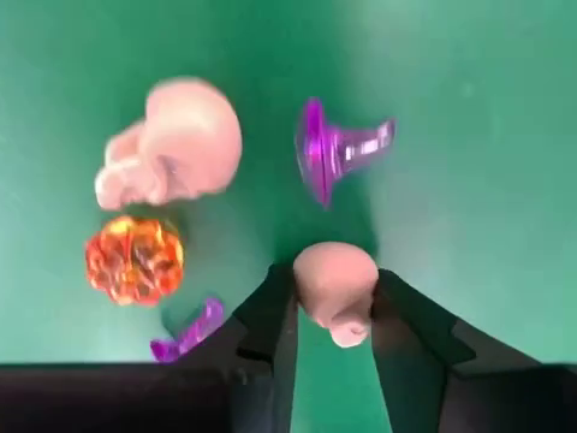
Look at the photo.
Relative to the camera, the purple witch hat at (337, 147) sits at a depth of 8.1 centimetres.
Looking at the point at (105, 58) and the point at (200, 243), the one further back is the point at (200, 243).
The larger whitish skull at (176, 143) is at a depth of 7.3 centimetres.
Of the point at (420, 375) and the point at (499, 212), the one with the larger depth is the point at (499, 212).
The orange pumpkin at (134, 257) lies at roughly 8.4 centimetres from the camera.
distance from the whitish skull trinket at (334, 285) to the larger whitish skull at (176, 143) is roughly 4.5 centimetres
